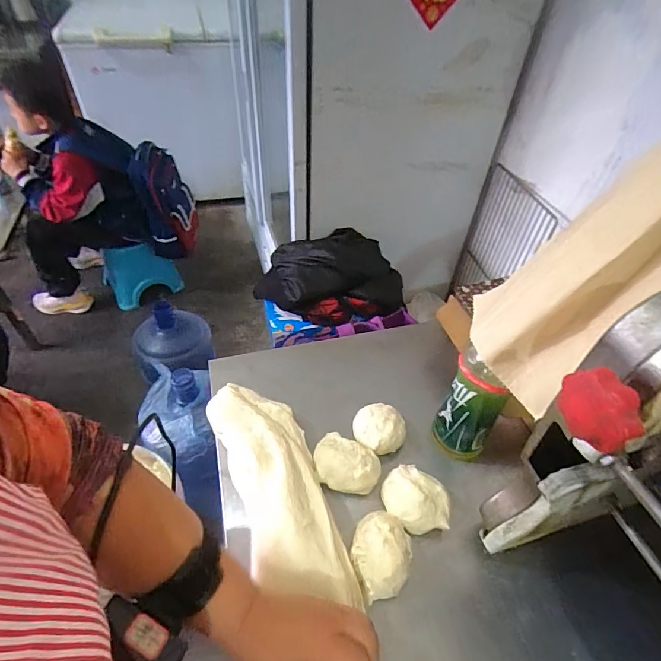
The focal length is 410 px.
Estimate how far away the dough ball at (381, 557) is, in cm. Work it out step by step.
Opposite edges: (380, 510), (380, 600)
Actual size: about 9.7 cm
Size in the image = 600 - 510 = 90 px
Depth = focal length * actual size / size in the image = 410 * 9.7 / 90 = 44.2 cm
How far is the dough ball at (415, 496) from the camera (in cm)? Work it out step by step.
Opposite edges: (414, 465), (414, 535)
Actual size: about 8.3 cm
Size in the image = 535 - 465 = 70 px
Depth = focal length * actual size / size in the image = 410 * 8.3 / 70 = 48.6 cm
